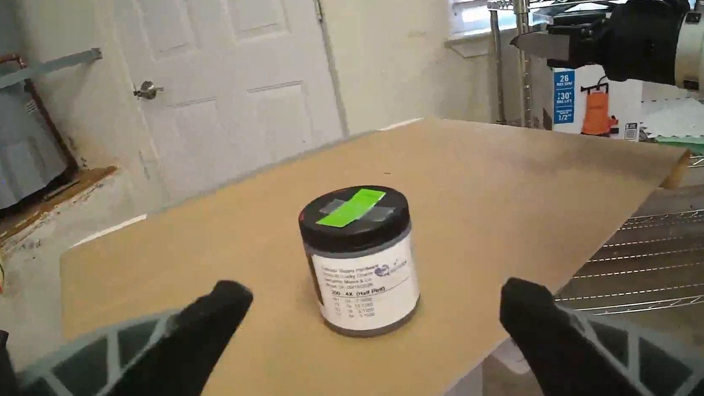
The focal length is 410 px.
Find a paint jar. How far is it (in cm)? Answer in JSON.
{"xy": [356, 230], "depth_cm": 23.8}
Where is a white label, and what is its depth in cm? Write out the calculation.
Pixel: (367, 293)
Endpoints: (320, 296), (416, 276)
Apparent span = sqrt((416 - 320)^2 + (296 - 276)^2) = 98 px
True span: about 6.3 cm
Depth = focal length * true span / apparent span = 410 * 6.3 / 98 = 26.4 cm
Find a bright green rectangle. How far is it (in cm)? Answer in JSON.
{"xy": [367, 198], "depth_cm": 27.5}
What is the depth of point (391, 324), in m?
0.263
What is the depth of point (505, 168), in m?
0.494
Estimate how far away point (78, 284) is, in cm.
38.0
